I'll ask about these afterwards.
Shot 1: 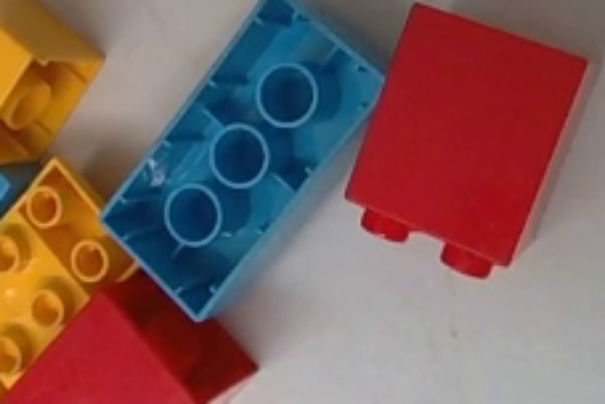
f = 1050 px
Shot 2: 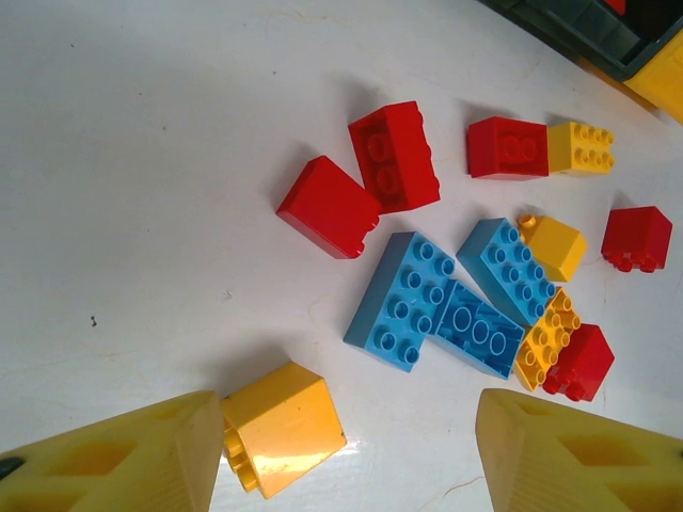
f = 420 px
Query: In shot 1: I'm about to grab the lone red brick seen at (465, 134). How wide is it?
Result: Around 3.2 centimetres
